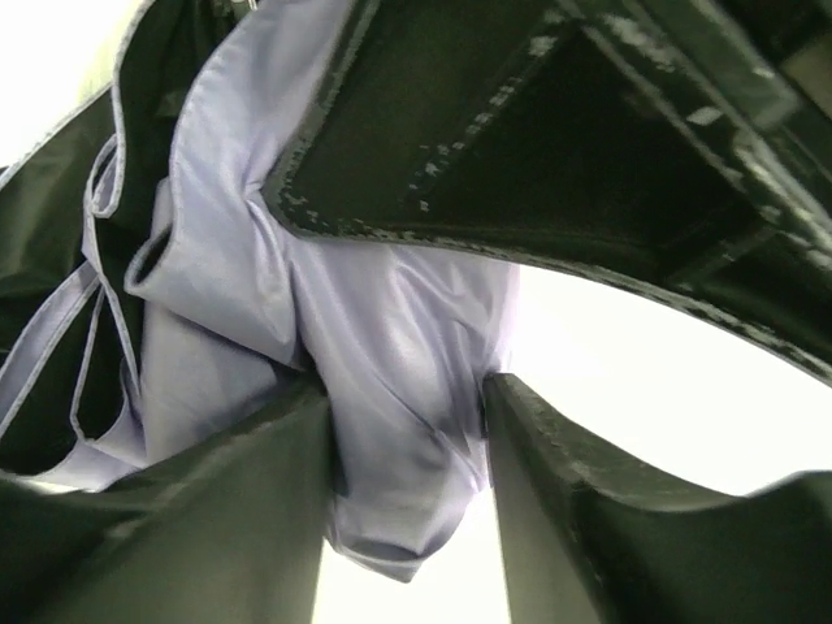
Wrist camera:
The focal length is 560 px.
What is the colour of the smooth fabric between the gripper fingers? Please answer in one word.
Lavender

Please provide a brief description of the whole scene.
A piece of smooth, wrinkled fabric hangs in folds near two dark gripper fingers at the bottom of the view. A large black object with worn, scuffed edges extends across the upper right. The background is very bright and almost featureless.

Which direction, left or right, aligns the end effector with the point at (226,260)? Use a full sentence.
Compared with the jaws, the point at (226,260) is off to the left.

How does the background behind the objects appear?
The background is a very bright, nearly white area with little visible detail.

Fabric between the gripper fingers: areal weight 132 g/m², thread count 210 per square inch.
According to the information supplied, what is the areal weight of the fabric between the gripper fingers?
The areal weight of the fabric is 132 g/m².

